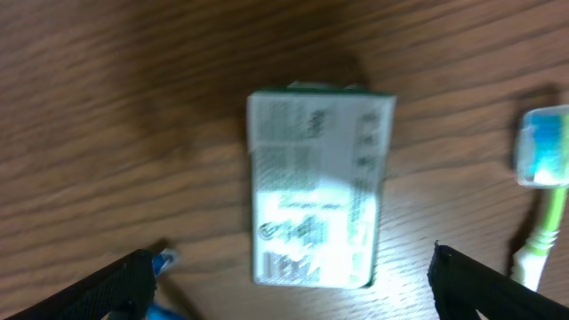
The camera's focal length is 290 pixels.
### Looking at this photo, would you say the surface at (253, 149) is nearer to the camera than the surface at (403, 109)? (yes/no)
yes

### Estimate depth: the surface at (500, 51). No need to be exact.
about 131 mm

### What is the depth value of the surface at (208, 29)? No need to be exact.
about 133 mm

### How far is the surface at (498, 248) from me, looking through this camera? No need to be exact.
about 151 mm

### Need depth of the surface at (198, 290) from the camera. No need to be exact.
about 163 mm

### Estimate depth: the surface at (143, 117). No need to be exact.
about 143 mm

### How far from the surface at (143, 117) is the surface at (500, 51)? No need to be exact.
about 172 mm

